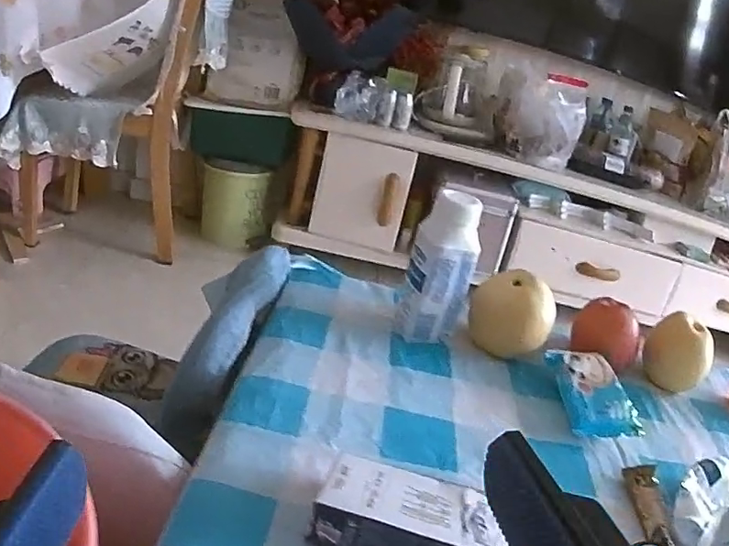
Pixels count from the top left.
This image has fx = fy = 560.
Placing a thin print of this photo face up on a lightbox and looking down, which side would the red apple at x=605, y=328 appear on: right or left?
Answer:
Right.
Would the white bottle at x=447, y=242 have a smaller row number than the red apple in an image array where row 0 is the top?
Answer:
Yes.
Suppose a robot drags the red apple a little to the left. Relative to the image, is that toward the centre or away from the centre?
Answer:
Toward the centre.
